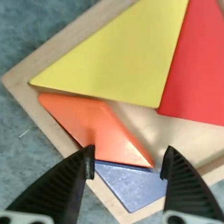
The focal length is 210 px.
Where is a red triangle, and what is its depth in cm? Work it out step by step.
Position in the image: (209, 70)
Opposite edges: (203, 122), (223, 17)
Span in pixels = √((223 − 203)² + (122 − 17)²) = 107 px
True span ≈ 5.2 cm
Depth = focal length × true span ÷ span in pixels = 210 × 5.2 ÷ 107 = 10.2 cm
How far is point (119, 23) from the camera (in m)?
0.099
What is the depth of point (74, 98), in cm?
11.1
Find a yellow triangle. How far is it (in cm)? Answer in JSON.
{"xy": [129, 56], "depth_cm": 10.3}
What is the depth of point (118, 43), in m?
0.101
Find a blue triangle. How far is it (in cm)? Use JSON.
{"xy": [133, 185], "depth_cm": 12.8}
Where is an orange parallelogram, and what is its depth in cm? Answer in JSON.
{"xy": [98, 125], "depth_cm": 11.6}
